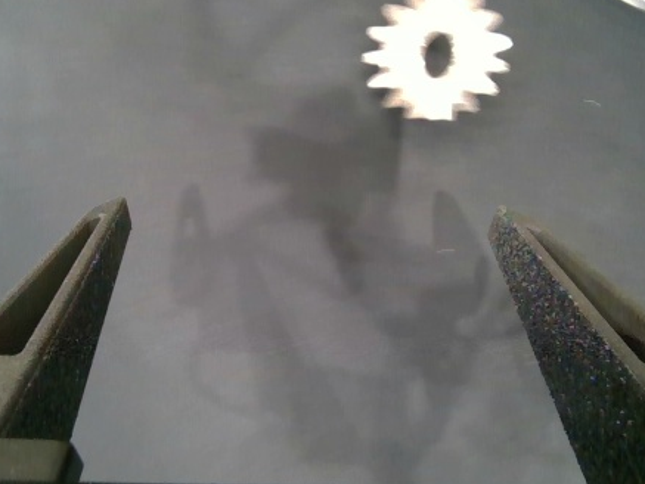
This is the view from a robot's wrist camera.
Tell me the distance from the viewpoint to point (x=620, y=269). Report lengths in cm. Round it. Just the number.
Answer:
21
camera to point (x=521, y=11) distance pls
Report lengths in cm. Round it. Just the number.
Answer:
18
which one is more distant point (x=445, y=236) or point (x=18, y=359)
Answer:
point (x=445, y=236)
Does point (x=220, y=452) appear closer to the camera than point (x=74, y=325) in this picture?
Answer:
no
